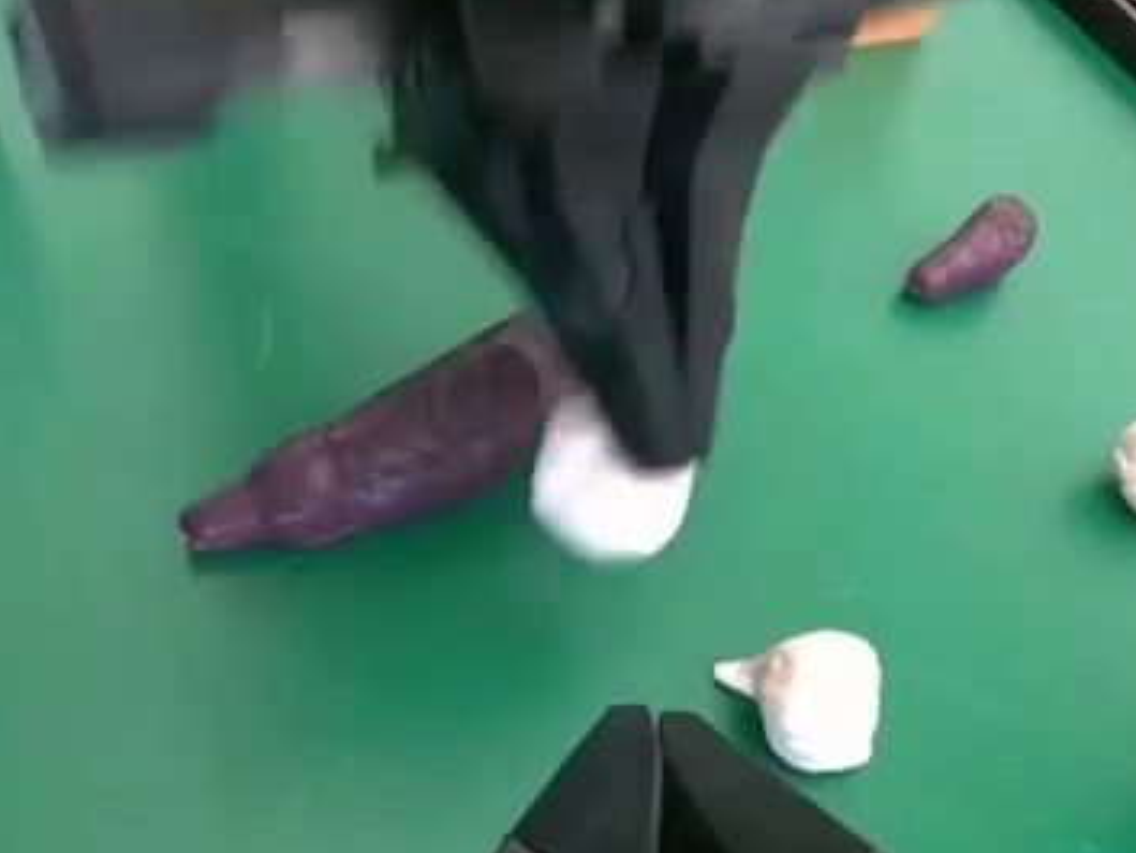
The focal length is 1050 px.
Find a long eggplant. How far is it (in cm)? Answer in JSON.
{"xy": [371, 455], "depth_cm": 25.5}
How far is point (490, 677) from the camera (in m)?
0.259
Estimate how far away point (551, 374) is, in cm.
26.8
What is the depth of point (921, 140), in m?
0.411
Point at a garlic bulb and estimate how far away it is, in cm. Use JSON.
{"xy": [609, 503], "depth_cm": 21.6}
